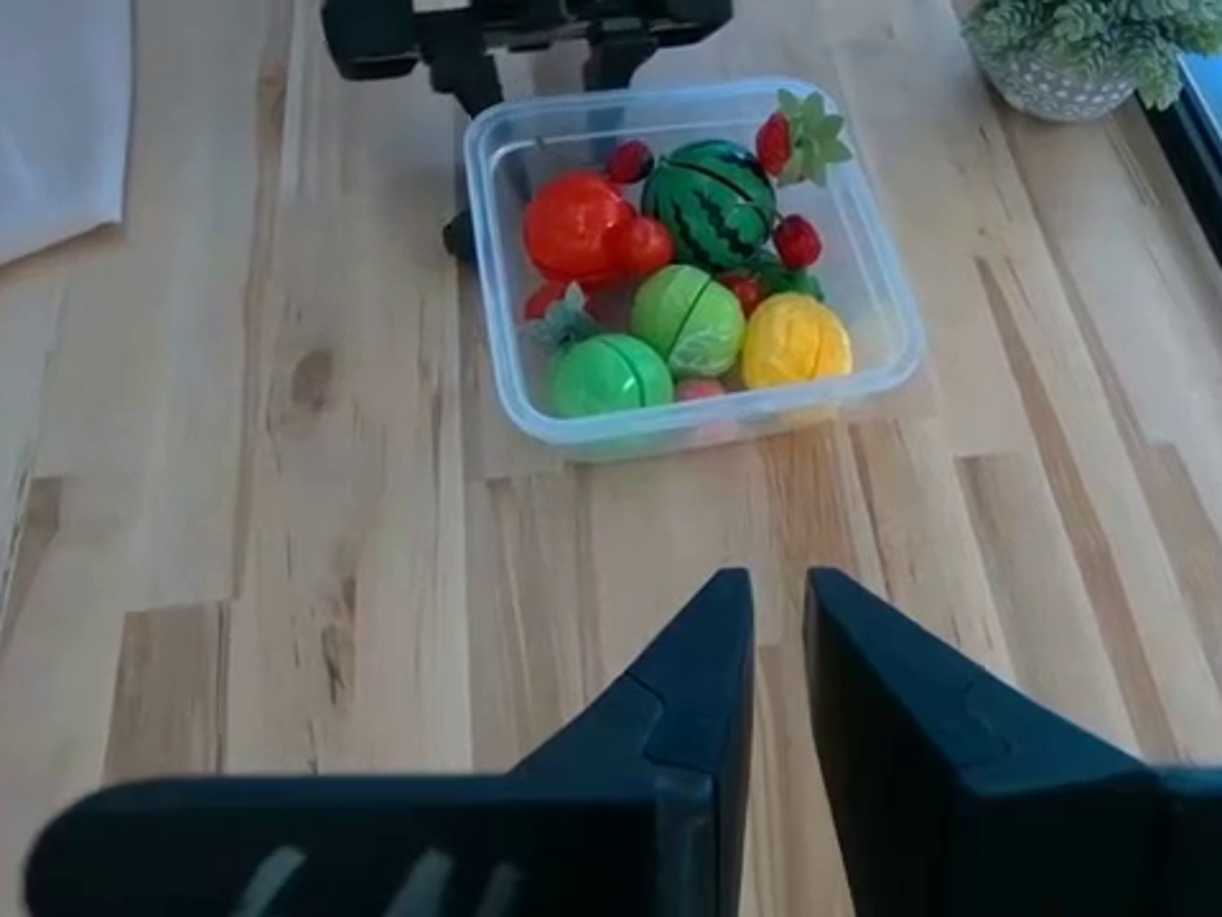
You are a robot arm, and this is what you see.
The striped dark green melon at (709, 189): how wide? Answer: 5.3 cm
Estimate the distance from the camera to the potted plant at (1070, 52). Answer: 43.5 cm
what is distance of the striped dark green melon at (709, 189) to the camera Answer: 38.1 cm
